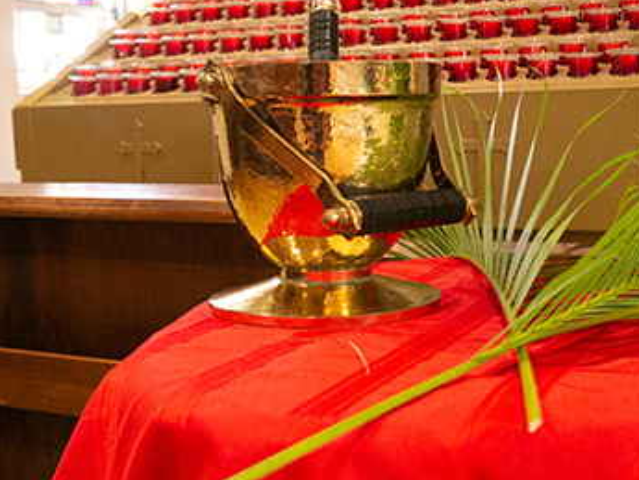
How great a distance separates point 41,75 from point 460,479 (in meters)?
7.60

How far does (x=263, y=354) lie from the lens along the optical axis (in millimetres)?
764

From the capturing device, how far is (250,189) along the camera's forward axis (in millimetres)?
855

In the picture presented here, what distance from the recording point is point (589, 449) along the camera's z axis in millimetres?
588

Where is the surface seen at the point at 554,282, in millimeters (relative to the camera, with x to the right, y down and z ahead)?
(177, 32, 763)

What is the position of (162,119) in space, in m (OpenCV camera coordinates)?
(-0.60, -0.46, 3.95)

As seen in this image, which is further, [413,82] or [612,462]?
[413,82]

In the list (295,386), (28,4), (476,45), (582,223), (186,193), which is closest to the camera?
(295,386)

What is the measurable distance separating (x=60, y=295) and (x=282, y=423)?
146cm

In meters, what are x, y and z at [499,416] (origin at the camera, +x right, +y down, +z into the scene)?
(0.11, 0.11, 0.62)

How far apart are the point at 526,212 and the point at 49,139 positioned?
2.01 metres

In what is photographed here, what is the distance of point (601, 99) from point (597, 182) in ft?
0.87

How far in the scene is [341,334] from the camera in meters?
0.81

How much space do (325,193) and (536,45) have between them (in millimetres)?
2874

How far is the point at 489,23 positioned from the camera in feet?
12.5

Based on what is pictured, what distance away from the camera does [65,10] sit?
25.9 ft

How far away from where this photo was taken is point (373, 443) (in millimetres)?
618

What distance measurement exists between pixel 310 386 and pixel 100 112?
355 centimetres

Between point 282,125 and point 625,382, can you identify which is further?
point 282,125

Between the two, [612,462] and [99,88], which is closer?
[612,462]

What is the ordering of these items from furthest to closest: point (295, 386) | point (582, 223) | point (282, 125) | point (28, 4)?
1. point (28, 4)
2. point (582, 223)
3. point (282, 125)
4. point (295, 386)

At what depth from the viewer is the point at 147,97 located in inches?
161

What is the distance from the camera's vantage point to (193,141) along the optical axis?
391cm
